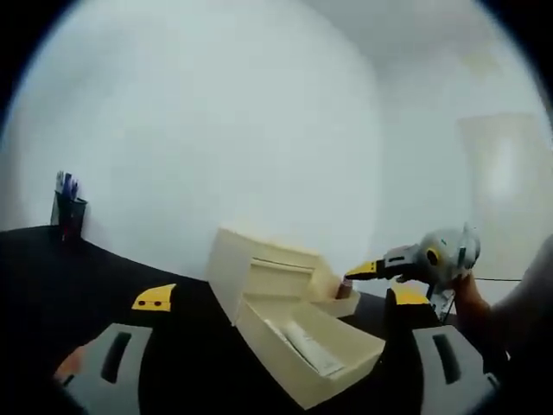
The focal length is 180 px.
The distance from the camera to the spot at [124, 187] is 31.4 centimeters.
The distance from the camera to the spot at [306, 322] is 27.5 centimeters.
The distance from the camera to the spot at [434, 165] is 60.5 centimeters.
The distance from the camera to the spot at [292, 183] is 56.1 centimeters.
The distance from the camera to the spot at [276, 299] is 28.7 centimeters.
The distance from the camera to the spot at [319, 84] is 64.0 centimeters.
